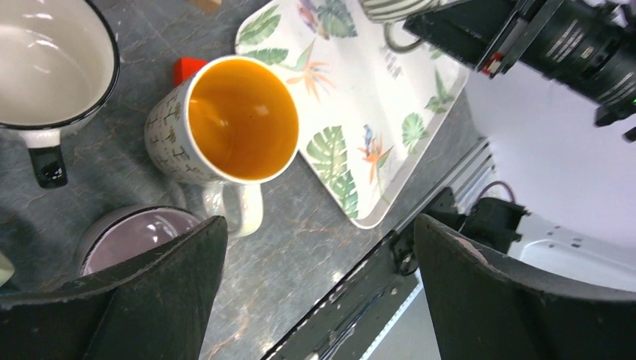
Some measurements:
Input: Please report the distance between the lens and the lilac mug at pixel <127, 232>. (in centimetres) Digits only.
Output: 27.4
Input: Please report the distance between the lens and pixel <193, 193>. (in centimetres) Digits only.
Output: 31.2
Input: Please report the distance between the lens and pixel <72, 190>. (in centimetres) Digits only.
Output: 25.2
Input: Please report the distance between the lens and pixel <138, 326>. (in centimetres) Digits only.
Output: 7.7
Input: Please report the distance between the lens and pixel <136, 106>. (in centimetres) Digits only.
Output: 28.0
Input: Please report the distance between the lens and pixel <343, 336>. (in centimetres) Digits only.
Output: 43.5
